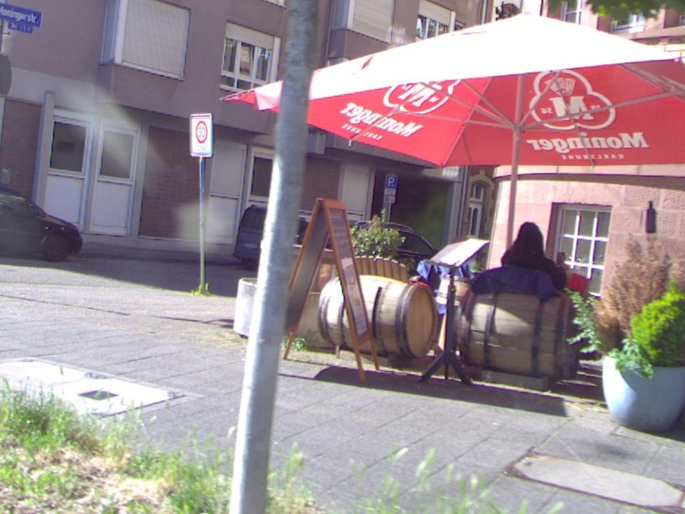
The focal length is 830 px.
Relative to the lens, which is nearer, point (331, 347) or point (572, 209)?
point (331, 347)

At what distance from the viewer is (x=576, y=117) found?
906cm

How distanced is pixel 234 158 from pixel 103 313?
16.1 meters

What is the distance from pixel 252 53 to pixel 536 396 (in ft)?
66.1

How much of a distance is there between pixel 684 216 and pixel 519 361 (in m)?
3.96

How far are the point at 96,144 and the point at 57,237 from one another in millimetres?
5081

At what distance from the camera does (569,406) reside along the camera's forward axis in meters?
6.23

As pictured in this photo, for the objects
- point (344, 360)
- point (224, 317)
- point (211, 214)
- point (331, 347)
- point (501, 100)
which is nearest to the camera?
point (344, 360)

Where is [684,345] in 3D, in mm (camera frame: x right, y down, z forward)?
(2142, 530, 5383)

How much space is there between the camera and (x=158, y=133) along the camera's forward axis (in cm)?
2349

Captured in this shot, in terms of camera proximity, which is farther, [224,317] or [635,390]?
[224,317]

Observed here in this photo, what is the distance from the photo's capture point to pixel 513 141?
32.2 ft

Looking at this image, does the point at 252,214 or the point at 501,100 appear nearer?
the point at 501,100

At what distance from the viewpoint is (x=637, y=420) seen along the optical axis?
553cm

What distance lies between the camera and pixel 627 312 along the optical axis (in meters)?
5.64

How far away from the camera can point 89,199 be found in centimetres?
2217

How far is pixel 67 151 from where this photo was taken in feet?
71.2

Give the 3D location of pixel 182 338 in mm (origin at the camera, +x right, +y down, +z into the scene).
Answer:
(-1546, 750, 7961)

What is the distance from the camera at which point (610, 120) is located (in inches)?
351

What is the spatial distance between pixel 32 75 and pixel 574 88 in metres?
15.9

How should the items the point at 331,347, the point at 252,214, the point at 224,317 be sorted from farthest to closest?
the point at 252,214 > the point at 224,317 > the point at 331,347

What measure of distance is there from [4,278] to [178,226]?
1110cm

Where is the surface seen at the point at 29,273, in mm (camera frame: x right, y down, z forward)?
(-5550, 284, 14462)
